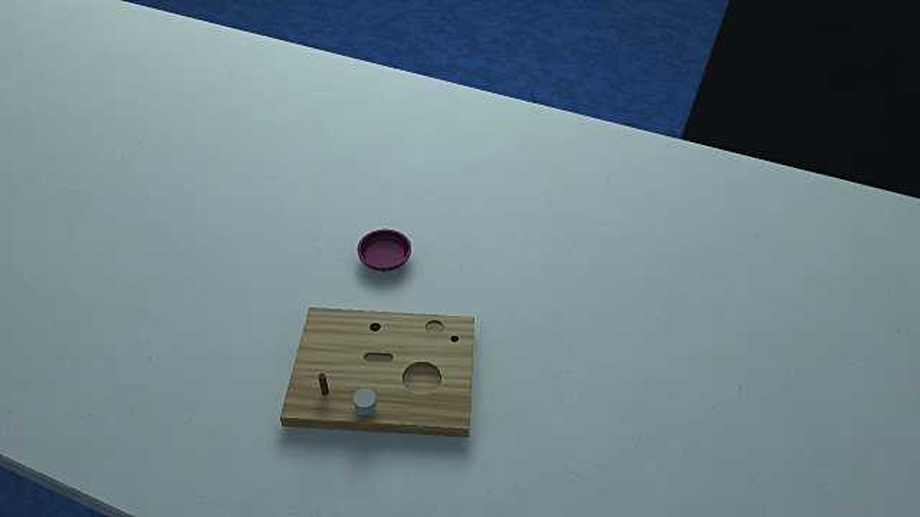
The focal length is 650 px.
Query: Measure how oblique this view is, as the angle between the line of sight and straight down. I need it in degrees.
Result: 43 degrees
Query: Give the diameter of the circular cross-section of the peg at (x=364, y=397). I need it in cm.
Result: 1.7 cm
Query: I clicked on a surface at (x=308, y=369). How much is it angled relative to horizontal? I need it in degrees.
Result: 0 degrees
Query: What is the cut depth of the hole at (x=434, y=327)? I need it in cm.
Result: 0.3 cm
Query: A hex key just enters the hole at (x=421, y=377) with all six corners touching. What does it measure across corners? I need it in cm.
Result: 3.3 cm
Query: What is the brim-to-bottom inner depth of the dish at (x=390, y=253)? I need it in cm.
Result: 1.0 cm
